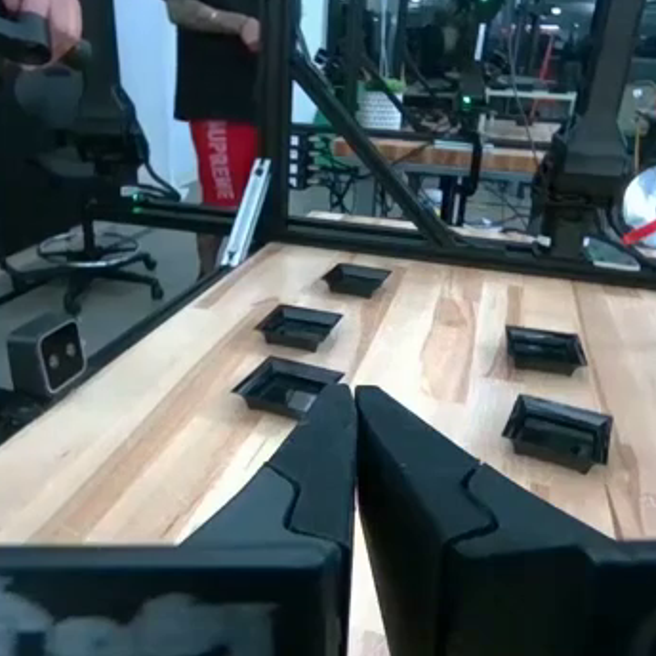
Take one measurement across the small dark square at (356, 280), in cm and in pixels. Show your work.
Real size ≈ 6.4 cm
Edge pixels: (325, 275), (379, 284)
Size in pixels = sqrt((379 - 325)^2 + (284 - 275)^2) = 55 px
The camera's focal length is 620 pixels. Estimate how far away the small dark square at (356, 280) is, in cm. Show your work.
Depth = focal length * real size / size in pixels = 620 * 6.4 / 55 = 72.1 cm
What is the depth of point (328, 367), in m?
0.51
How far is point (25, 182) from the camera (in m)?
3.37
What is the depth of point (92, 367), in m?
0.48
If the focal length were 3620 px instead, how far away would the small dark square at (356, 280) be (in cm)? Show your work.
Depth = focal length * real size / size in pixels = 3620 * 6.4 / 55 = 421.2 cm
